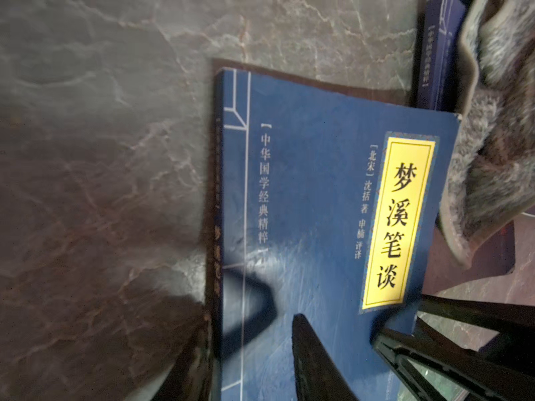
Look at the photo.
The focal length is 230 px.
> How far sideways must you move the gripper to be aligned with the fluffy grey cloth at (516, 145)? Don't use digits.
right seventeen centimetres
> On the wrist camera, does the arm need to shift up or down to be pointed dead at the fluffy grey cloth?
up
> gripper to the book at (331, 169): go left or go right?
right
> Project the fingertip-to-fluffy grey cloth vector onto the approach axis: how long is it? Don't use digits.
eight centimetres
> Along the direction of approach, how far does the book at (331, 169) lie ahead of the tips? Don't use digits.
three centimetres
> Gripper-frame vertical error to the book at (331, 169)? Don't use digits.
up five centimetres
